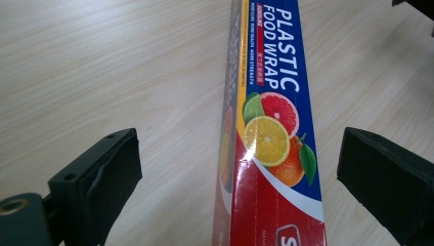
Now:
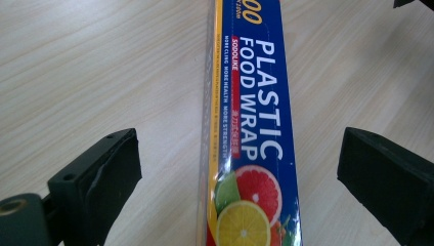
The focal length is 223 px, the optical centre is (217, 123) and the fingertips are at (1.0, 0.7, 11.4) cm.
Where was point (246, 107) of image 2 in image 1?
[269, 52]
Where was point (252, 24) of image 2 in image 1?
out of view
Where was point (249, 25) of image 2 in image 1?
out of view
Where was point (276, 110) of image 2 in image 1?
[294, 57]
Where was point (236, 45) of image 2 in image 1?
[261, 10]
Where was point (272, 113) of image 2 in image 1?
[290, 59]
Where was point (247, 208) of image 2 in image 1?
[269, 121]
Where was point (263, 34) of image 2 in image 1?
[282, 4]
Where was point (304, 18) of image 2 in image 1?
[314, 13]
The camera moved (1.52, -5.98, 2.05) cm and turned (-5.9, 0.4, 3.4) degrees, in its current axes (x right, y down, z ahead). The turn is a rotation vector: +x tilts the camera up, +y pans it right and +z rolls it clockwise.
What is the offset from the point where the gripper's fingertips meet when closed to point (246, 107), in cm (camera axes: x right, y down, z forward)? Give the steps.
Match in image 1: (269, 52)
Lens distortion: small
Without the rotation = (269, 52) rotated by (5.9, -0.4, -3.4) degrees = (264, 23)
Parallax in y = 23 - 107 = -84 px
Pixels from centre = 23 - 123 = -100 px
Depth = (focal length * move down - pixels from centre * move ahead) / parallax = (223 * (-5.98) - (-100) * 2.05) / (-84) = (-1333.54 - (-205)) / (-84) = -1128.54 / (-84) = 13.4 cm
Right of the camera = (x - centre x) * depth / focal length = (246 - 217) * 13.4 / 223 = 1.7 cm
Down from the camera = (y - centre y) * depth / focal length = (107 - 123) * 13.4 / 223 = -1.0 cm
From the fingertips = (right, down, depth) - fingertips = (1.7, -1.0, 13.4) - (1.0, 0.7, 11.4) = (0.7, -1.7, 2.0) cm
Would closing now pinch that exact spot? no
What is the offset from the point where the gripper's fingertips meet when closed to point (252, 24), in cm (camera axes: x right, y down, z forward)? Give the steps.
Match in image 1: out of view, so can't triangulate
Depth ≈ 16.0 cm
Right of the camera = (x - centre x) * depth / focal length = (252 - 217) * 16.0 / 223 = 2.5 cm
Down from the camera = (y - centre y) * depth / focal length = (24 - 123) * 16.0 / 223 = -7.1 cm
From the fingertips = (right, down, depth) - fingertips = (2.5, -7.1, 16.0) - (1.0, 0.7, 11.4) = (1.5, -7.8, 4.6) cm
Would closing now pinch that exact spot? no
